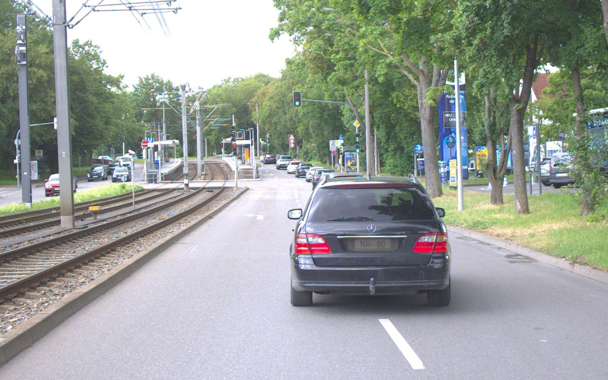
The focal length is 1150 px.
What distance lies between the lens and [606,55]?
22.5m

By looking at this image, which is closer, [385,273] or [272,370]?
[272,370]

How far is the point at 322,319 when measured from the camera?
12003mm

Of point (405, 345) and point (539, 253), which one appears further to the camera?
point (539, 253)

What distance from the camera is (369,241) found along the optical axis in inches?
458

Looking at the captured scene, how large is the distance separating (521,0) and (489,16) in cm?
121

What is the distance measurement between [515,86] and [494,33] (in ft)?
4.65

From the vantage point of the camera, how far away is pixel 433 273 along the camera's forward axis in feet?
38.3

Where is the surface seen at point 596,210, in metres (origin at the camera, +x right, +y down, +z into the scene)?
(6.18, 0.43, 24.22)

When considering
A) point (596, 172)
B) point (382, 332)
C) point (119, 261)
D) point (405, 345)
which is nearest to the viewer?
point (405, 345)

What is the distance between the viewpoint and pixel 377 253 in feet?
38.2

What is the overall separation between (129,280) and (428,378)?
25.8 feet

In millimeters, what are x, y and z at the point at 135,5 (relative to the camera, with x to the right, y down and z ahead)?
(-4472, -4858, 30351)

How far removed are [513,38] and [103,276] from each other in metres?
11.3

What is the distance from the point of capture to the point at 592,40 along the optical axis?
23164 mm

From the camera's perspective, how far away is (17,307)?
12523 mm

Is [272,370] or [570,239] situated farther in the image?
[570,239]

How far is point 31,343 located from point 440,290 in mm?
4151

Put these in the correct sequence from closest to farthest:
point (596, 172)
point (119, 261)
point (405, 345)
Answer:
point (405, 345) < point (119, 261) < point (596, 172)

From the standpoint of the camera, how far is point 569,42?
24906 mm

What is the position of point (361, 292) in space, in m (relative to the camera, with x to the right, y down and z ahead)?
(0.57, 1.02, 11.43)

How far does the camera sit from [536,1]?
80.7 feet

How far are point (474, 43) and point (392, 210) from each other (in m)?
12.4
